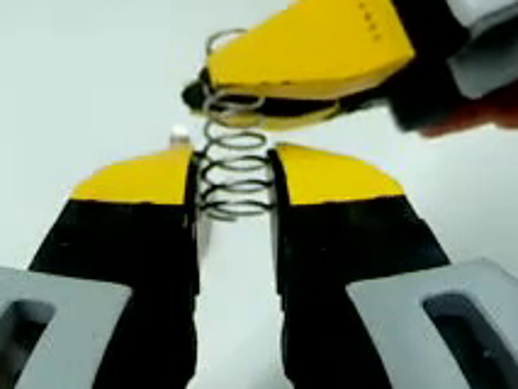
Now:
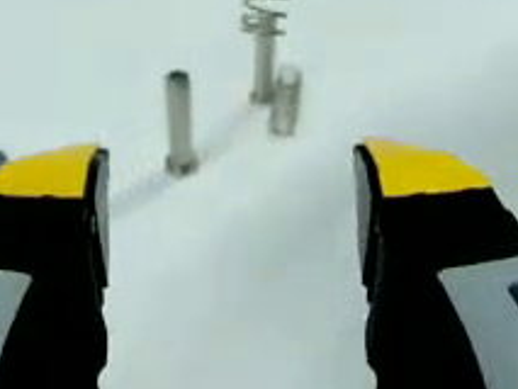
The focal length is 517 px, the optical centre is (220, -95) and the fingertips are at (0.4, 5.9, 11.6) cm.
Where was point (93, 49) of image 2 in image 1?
[7, 150]
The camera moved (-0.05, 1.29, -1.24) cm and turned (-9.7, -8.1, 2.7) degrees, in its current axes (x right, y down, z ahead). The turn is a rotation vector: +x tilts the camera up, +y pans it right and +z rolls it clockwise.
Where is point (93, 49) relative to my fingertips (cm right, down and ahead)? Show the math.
In image 1: (7, 150)
Lens distortion: too large to triangulate
Depth by eye: about 34.9 cm
Right of the camera: about -9.0 cm
Down from the camera: about 10.2 cm
From the fingertips = (right, down, depth) - fingertips = (-9.0, 10.2, 34.9) - (0.4, 5.9, 11.6) = (-9.4, 4.3, 23.3) cm
If I closed now, would that point be between the fingertips? no
